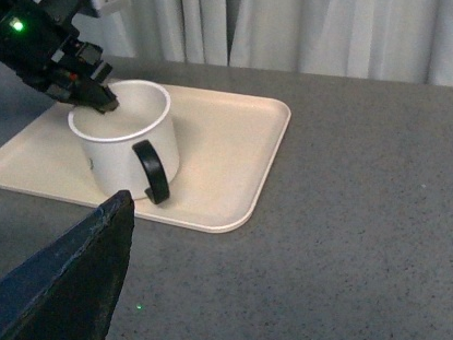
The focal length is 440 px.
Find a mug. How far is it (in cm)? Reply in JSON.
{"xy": [129, 141], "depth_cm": 39.4}
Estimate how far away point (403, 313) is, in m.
0.336
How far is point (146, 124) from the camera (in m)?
0.482
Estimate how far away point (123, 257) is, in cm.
9.3
